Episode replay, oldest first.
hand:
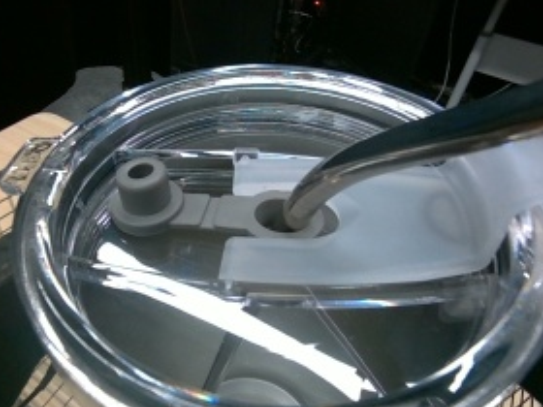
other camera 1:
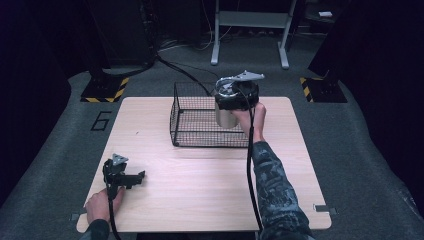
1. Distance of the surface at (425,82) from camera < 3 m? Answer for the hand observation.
yes
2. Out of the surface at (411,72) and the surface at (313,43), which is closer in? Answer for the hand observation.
the surface at (411,72)
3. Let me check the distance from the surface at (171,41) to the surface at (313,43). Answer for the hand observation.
0.74 m
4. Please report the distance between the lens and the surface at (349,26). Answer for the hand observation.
1.85 m
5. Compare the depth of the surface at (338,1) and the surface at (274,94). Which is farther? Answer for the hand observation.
the surface at (338,1)
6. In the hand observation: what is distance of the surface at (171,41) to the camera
1.57 m
